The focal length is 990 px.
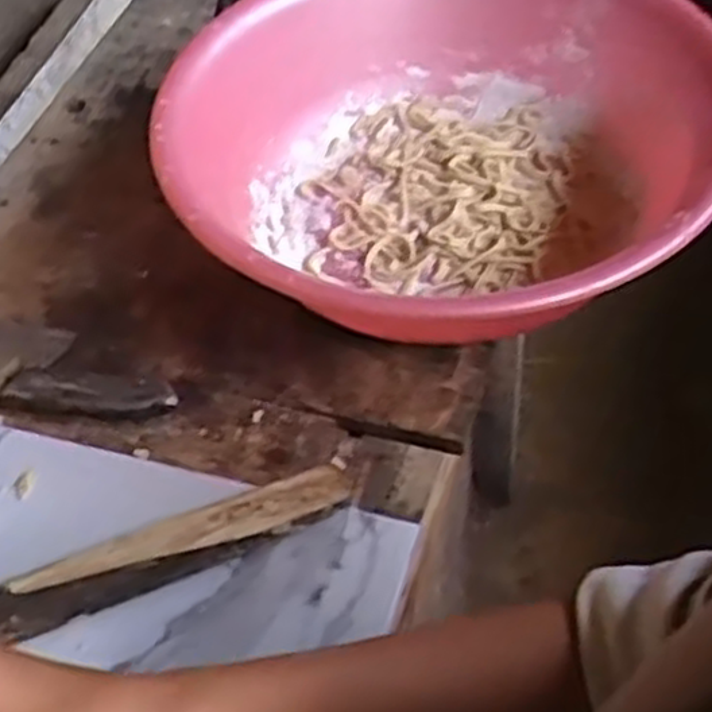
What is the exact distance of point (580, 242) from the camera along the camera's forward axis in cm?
74.3

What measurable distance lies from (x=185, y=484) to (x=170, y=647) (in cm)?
11.1

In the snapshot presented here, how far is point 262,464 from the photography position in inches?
25.83

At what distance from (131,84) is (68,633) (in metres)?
0.564

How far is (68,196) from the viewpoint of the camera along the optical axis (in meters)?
0.836

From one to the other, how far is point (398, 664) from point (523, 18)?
2.027 ft

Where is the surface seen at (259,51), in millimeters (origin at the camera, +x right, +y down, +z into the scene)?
(-79, -248, 805)

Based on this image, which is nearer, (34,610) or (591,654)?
(591,654)

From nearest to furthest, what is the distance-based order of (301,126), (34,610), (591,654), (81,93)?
(591,654), (34,610), (301,126), (81,93)

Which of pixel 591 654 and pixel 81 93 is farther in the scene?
pixel 81 93

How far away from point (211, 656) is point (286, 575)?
0.065 m

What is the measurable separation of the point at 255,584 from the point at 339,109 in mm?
441

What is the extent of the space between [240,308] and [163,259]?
0.083 metres

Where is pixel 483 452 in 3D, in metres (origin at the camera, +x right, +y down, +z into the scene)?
(0.210, 0.159, 1.647)

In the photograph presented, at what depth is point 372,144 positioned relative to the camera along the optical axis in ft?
2.762

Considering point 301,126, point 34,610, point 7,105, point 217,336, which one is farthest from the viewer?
point 7,105

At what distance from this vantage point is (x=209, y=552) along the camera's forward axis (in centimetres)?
57.1

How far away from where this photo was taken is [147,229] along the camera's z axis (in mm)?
798

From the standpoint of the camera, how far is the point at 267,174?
2.653 feet

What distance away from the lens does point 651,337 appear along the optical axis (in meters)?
1.605

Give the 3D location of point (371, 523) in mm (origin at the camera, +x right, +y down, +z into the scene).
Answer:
(9, 102, 607)

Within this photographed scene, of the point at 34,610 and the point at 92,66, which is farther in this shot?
the point at 92,66

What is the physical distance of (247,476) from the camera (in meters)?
0.650
